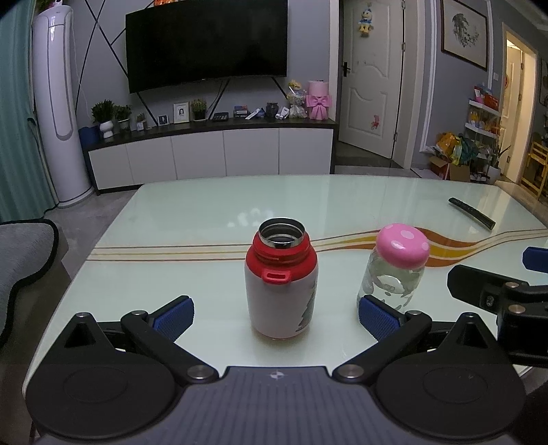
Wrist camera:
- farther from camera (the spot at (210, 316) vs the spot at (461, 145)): spot at (461, 145)
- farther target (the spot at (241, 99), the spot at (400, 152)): spot at (400, 152)
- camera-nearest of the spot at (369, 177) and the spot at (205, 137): spot at (369, 177)
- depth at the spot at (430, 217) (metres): 0.54
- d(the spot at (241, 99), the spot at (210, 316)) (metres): 1.84
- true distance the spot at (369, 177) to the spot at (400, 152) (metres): 1.85
